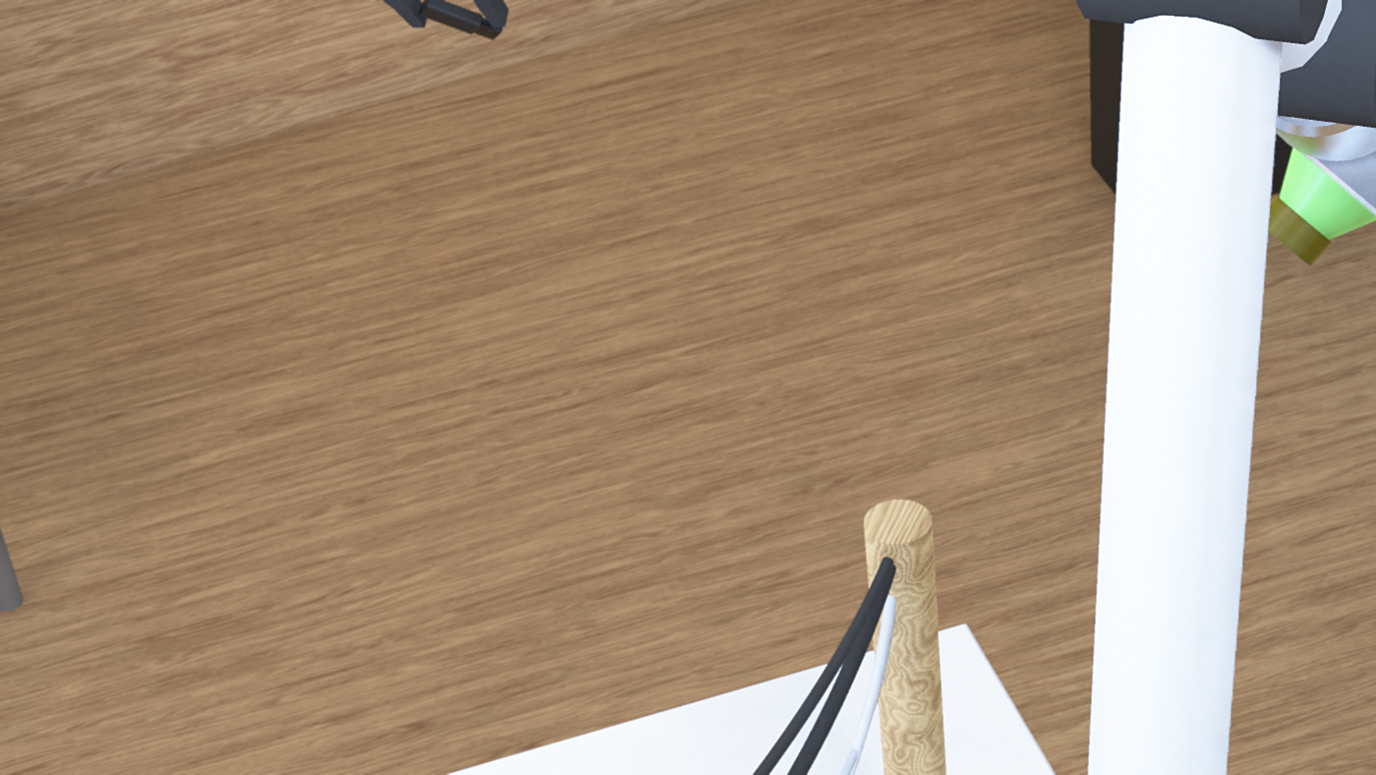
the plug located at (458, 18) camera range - 4.7 ft.
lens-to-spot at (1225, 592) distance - 2.9 ft.
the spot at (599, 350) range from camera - 10.1 ft.
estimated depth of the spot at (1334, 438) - 9.3 ft.
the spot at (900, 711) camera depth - 4.1 ft.
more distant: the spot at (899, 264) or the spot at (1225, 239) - The spot at (899, 264).
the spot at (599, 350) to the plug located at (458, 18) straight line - 5.3 ft.
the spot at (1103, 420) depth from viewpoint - 9.5 ft.
